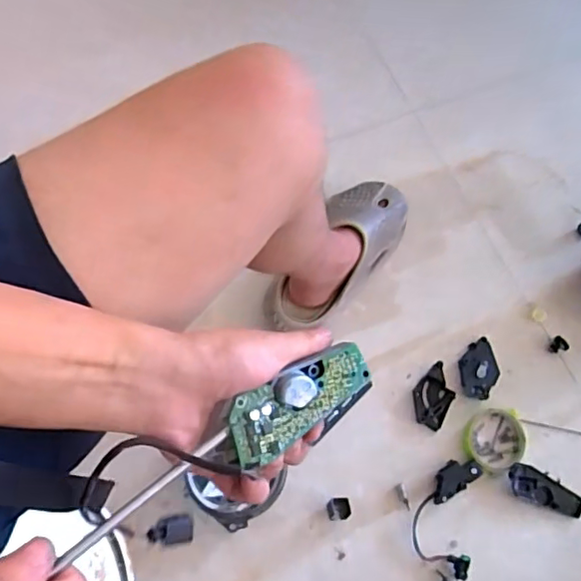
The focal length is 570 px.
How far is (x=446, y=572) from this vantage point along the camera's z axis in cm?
75.5

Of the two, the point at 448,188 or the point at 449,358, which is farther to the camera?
the point at 448,188

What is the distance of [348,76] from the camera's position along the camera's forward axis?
3.332 feet

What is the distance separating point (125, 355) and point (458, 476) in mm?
611

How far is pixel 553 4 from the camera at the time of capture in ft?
3.581

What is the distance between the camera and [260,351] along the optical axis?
1.088ft

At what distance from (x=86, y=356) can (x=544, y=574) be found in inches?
29.02

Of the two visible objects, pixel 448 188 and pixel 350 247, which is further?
pixel 448 188

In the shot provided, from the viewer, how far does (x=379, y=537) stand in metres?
0.771

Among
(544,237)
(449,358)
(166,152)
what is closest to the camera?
(166,152)

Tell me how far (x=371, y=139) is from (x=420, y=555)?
0.657m

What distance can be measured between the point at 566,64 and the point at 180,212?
0.985 meters

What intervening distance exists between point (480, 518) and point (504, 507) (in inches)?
1.52

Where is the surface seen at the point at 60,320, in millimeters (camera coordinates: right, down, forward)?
(-116, 15, 288)

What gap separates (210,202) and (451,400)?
61.0cm

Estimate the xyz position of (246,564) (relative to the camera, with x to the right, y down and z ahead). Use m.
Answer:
(-0.058, 0.358, 0.748)

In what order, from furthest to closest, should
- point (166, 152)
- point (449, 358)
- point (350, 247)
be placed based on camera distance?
point (449, 358), point (350, 247), point (166, 152)

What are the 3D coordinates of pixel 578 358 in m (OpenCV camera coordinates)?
(0.428, 0.102, 0.851)

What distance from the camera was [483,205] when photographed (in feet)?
3.103

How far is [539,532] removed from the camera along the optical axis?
785 mm

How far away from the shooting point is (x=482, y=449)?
819 mm

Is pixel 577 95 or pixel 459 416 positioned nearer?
pixel 459 416

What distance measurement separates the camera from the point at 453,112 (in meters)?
1.024
